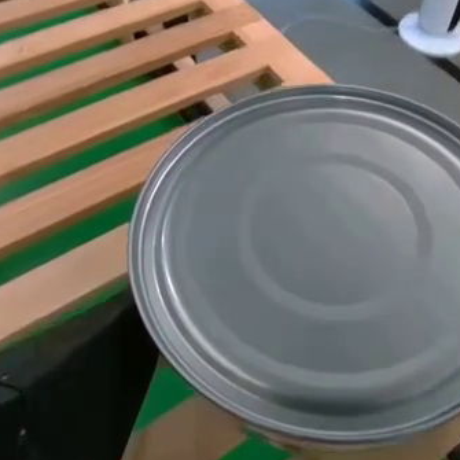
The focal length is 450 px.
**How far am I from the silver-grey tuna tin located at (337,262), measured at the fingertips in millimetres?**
23 mm

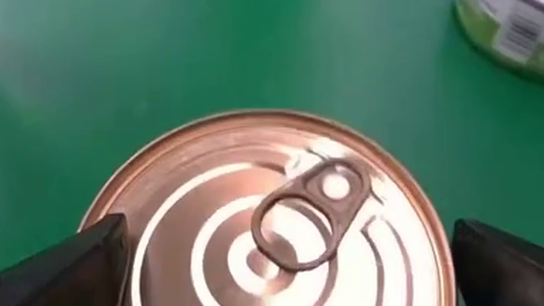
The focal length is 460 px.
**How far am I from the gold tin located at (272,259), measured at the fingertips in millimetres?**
14 mm

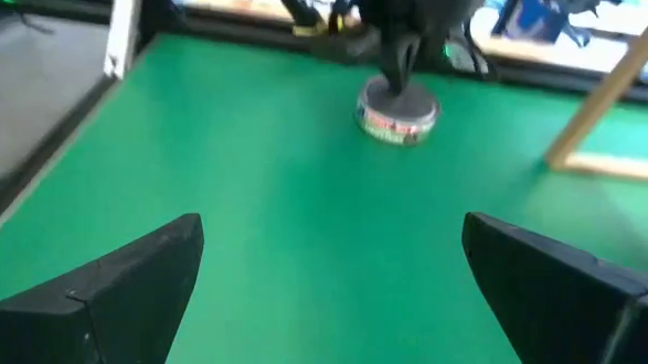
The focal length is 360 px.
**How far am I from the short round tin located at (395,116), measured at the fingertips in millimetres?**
276 mm

